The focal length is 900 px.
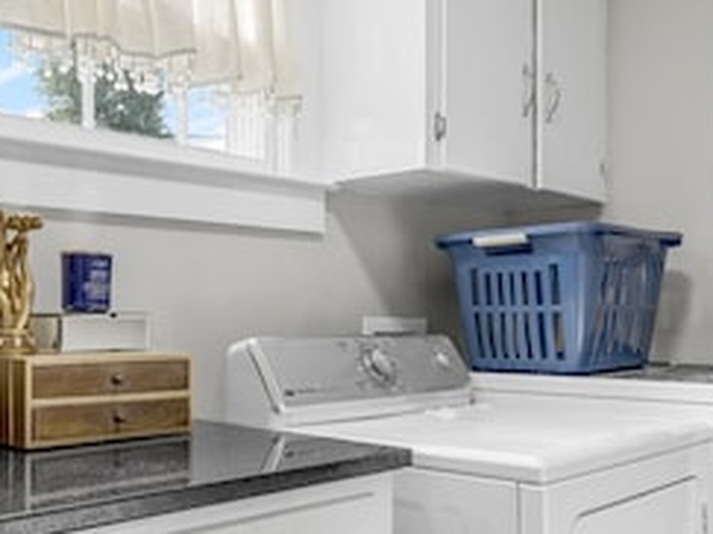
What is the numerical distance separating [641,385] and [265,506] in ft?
4.26

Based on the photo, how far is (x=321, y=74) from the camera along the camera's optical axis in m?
2.50

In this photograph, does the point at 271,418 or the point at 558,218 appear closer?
the point at 271,418

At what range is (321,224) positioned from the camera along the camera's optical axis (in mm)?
2479

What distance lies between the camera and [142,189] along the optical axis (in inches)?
78.4

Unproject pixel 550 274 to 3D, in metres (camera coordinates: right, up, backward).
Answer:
(0.47, -0.02, -2.53)

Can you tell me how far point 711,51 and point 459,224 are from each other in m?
0.86

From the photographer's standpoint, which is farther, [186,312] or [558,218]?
[558,218]

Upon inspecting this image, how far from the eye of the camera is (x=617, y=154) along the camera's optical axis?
3.19 meters

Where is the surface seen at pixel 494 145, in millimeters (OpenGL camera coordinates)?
(336, 315, -2554)

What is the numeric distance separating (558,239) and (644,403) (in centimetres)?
47

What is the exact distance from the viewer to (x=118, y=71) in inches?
79.0

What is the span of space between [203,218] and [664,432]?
106cm

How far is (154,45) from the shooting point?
6.62 feet

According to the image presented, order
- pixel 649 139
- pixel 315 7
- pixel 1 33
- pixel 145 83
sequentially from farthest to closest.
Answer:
pixel 649 139 → pixel 315 7 → pixel 145 83 → pixel 1 33

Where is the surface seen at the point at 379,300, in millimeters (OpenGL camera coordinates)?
(50, -100, -2701)

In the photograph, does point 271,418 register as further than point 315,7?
No

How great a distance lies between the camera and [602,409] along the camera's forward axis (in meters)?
2.30

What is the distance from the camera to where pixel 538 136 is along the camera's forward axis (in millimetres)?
2756

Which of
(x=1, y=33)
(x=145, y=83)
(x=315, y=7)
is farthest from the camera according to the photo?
(x=315, y=7)

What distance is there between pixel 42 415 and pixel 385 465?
55cm

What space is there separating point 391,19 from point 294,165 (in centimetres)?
43

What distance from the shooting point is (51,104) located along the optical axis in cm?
190
